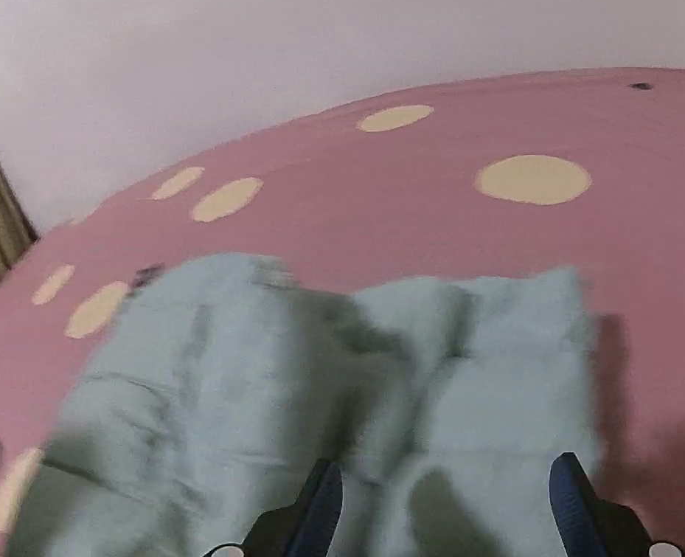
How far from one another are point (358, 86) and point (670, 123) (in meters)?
0.537

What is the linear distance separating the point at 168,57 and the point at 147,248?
457 mm

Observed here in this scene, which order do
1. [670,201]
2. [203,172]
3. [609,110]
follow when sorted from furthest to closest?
1. [203,172]
2. [609,110]
3. [670,201]

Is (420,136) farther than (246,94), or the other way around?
(246,94)

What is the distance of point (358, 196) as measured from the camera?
46.5cm

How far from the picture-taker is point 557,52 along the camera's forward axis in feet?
2.228

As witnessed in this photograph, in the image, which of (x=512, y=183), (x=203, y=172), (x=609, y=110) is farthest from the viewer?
(x=203, y=172)

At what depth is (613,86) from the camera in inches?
22.29

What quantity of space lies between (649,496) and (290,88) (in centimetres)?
83.8

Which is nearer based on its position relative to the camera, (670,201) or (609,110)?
(670,201)

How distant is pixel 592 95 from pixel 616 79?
11.9 cm

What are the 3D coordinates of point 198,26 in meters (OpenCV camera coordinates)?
(-0.302, -0.486, 0.741)

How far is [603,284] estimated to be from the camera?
0.851 feet

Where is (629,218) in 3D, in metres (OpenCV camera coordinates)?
(0.224, -0.057, 0.305)

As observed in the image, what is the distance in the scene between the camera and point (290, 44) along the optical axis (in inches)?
29.63

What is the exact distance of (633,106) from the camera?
0.489 meters

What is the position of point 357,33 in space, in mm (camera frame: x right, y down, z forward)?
(3, -442, 727)

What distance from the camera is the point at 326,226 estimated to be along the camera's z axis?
17.16 inches

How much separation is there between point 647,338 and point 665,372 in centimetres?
2.7

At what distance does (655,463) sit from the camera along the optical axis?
0.516 ft

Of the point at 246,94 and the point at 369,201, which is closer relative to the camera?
the point at 369,201

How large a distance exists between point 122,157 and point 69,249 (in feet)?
0.836

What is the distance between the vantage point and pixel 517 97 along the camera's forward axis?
23.45 inches
